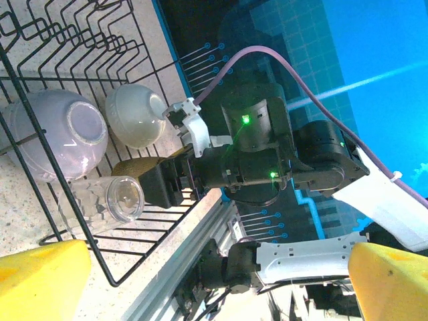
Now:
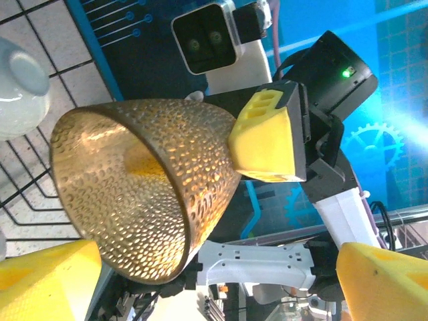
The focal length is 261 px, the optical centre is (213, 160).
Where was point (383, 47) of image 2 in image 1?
out of view
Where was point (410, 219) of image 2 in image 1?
out of view
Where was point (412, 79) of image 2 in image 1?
out of view
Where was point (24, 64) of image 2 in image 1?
[156, 101]
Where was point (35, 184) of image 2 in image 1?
hidden
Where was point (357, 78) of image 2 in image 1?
moved
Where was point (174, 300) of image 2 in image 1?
[238, 313]
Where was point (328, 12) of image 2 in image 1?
[385, 55]
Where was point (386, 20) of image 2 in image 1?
out of view
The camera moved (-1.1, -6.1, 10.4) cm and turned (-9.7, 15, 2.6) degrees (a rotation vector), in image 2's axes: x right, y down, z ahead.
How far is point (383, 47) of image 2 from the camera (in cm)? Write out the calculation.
Match in image 1: out of view, so can't triangulate
Depth by eye ~ 56.5 cm
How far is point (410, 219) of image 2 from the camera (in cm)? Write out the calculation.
Match in image 1: out of view, so can't triangulate
Depth by eye ~ 70.0 cm
